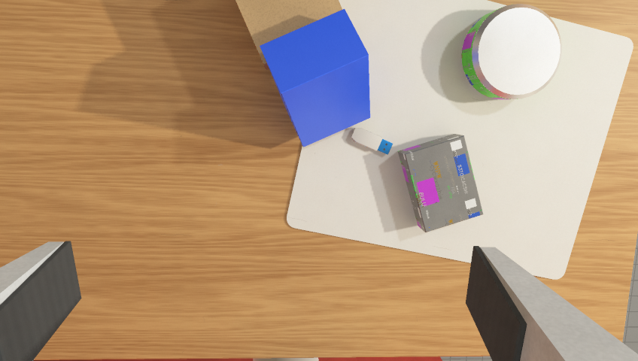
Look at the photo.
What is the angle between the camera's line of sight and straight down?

10°.

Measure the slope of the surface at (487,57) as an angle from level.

0°.

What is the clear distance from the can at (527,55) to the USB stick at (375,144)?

0.09 m.

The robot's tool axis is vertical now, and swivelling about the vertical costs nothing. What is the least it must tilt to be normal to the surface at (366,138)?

0°.

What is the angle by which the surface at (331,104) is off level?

62°.

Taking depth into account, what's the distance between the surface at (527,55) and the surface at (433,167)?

0.13 m.

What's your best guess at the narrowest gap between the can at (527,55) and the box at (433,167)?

0.05 m.

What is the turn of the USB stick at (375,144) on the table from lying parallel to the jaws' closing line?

23°.

